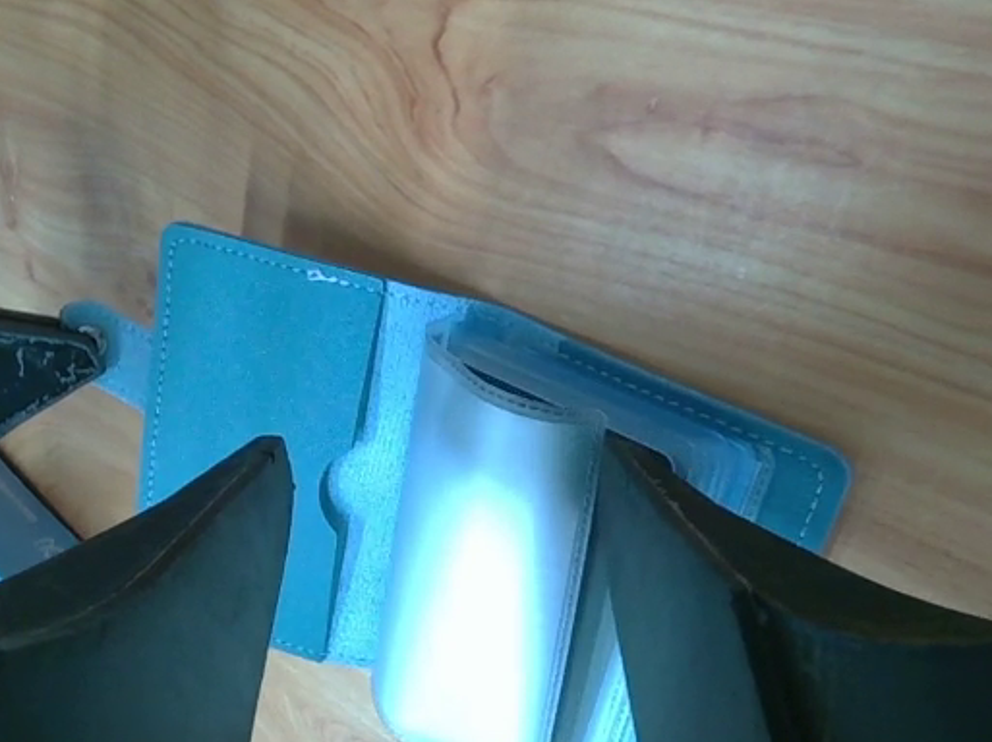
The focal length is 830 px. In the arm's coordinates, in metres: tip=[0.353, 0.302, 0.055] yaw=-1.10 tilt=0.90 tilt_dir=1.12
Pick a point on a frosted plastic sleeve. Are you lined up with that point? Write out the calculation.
Frosted plastic sleeve: pixel (488, 576)
Where the gripper would land if lowered straight down: (459, 441)
Offset right in the picture ≈ 0.005 m
Offset up in the picture ≈ -0.027 m
Picture right, in the arm's axes = (cos(yaw), sin(yaw)) = (cos(-1.10), sin(-1.10)) = (0.454, -0.891)
Picture up, in the arm's axes = (-sin(yaw), cos(yaw)) = (0.891, 0.454)
Move = offset right * picture right + offset up * picture up = 0.005 * (0.454, -0.891) + (-0.027) * (0.891, 0.454) = (-0.022, -0.017) m
Goal = tip + move = (0.353, 0.302) + (-0.022, -0.017) = (0.331, 0.285) m
Distance to move = sqrt((-0.022)^2 + (-0.017)^2) = 0.028 m
Lined up (within 0.02 m)? 0.028 >= 0.02, so no
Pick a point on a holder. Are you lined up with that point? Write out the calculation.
Holder: pixel (256, 364)
Where the gripper would land if lowered straight down: (459, 441)
Offset right in the picture ≈ -0.059 m
Offset up in the picture ≈ 0.008 m
Picture right, in the arm's axes = (cos(yaw), sin(yaw)) = (cos(-1.10), sin(-1.10)) = (0.454, -0.891)
Picture up, in the arm's axes = (-sin(yaw), cos(yaw)) = (0.891, 0.454)
Move = offset right * picture right + offset up * picture up = -0.059 * (0.454, -0.891) + 0.008 * (0.891, 0.454) = (-0.020, 0.056) m
Goal = tip + move = (0.353, 0.302) + (-0.020, 0.056) = (0.333, 0.358) m
Distance to move = sqrt((-0.020)^2 + 0.056^2) = 0.059 m
Lined up (within 0.02 m)? 0.059 >= 0.02, so no
